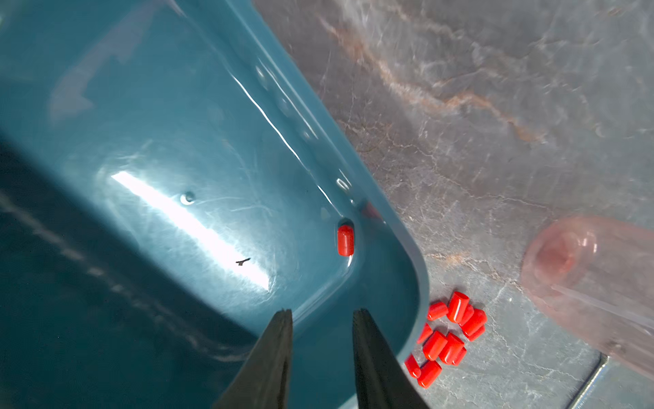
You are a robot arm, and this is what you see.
the spot at column 391, row 127 depth (from camera): 14.9 centimetres
measured depth of the spot at column 492, row 104: 15.6 centimetres
depth of the spot at column 369, row 59: 13.7 centimetres
the spot at column 205, row 172 depth: 13.4 centimetres
the spot at column 457, row 92 distance to camera: 15.0 centimetres
